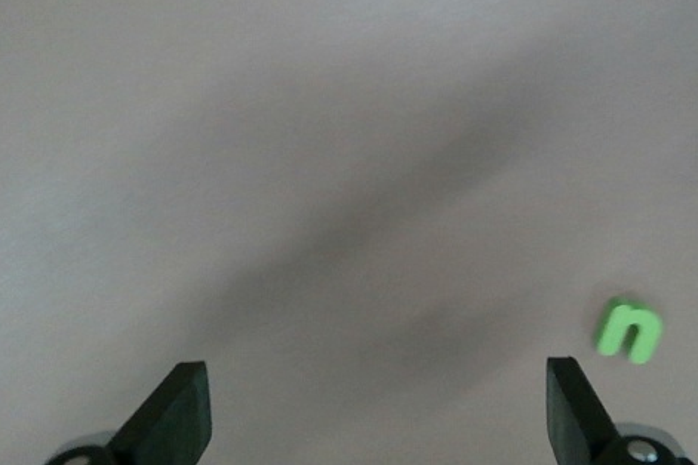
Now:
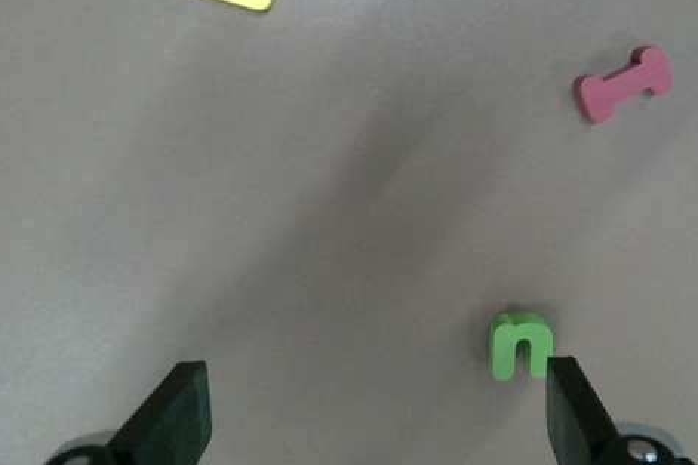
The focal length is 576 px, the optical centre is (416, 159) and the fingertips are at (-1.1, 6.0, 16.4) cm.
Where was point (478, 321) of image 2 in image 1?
[595, 300]
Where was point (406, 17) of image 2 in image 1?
[629, 11]
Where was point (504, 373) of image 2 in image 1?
[608, 350]
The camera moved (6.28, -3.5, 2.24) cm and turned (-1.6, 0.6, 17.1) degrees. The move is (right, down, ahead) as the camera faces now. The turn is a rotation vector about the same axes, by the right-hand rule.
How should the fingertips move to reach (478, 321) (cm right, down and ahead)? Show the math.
In image 1: (595, 300)
Lens distortion: small
Without the rotation = (595, 300) rotated by (1.6, -0.6, -17.1) degrees = (618, 226)
Disparity in x = 618 - 478 = 140 px
Pixels from centre = 618 - 416 = 202 px
Depth = (focal length · move right - pixels from centre · move ahead) / disparity = (576 · 6.28 - 202 · 2.24) / 140 = (3617.28 - 452.48) / 140 = 3164.8 / 140 = 22.6 cm
Right of the camera = (x - centre x) · depth / focal length = (478 - 416) · 22.6 / 576 = 2.4 cm
Down from the camera = (y - centre y) · depth / focal length = (321 - 159) · 22.6 / 576 = 6.4 cm
From the fingertips = (right, down, depth) - fingertips = (2.4, 6.4, 22.6) - (-1.1, 6.0, 16.4) = (3.5, 0.4, 6.2) cm
If I closed now, would that point be between the fingertips? no
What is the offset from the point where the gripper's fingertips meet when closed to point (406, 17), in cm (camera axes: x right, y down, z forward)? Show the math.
In image 1: (629, 11)
Lens distortion: small
Without the rotation = (629, 11) rotated by (1.6, -0.6, -17.1) degrees = (569, -61)
Disparity in x = 569 - 406 = 163 px
Pixels from centre = 569 - 416 = 153 px
Depth = (focal length · move right - pixels from centre · move ahead) / disparity = (576 · 6.28 - 153 · 2.24) / 163 = (3617.28 - 342.72) / 163 = 3274.56 / 163 = 20.1 cm
Right of the camera = (x - centre x) · depth / focal length = (406 - 416) · 20.1 / 576 = -0.3 cm
Down from the camera = (y - centre y) · depth / focal length = (17 - 159) · 20.1 / 576 = -5.0 cm
From the fingertips = (right, down, depth) - fingertips = (-0.3, -5.0, 20.1) - (-1.1, 6.0, 16.4) = (0.8, -11.0, 3.7) cm
If I closed now, would that point be between the fingertips? no
